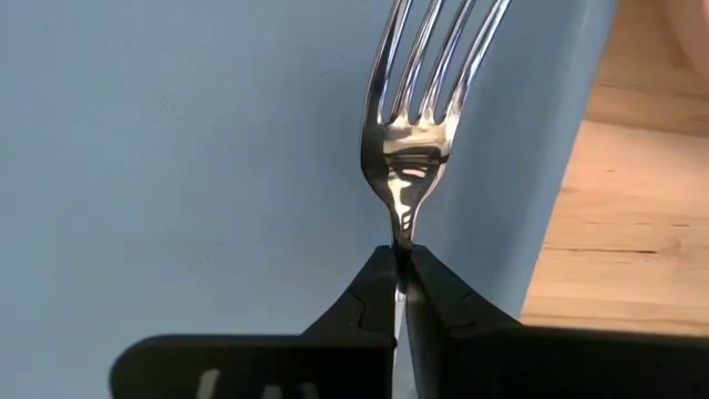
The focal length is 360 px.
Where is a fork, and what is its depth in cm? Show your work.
Pixel: (407, 144)
Edge pixels: (363, 118), (450, 149)
Apparent size = √((450 − 363)² + (149 − 118)²) = 92 px
Actual size ≈ 2.7 cm
Distance from the camera = focal length × actual size / apparent size = 360 × 2.7 / 92 = 10.6 cm
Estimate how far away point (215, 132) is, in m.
0.115
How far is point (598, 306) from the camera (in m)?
0.181
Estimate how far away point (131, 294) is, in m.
0.128
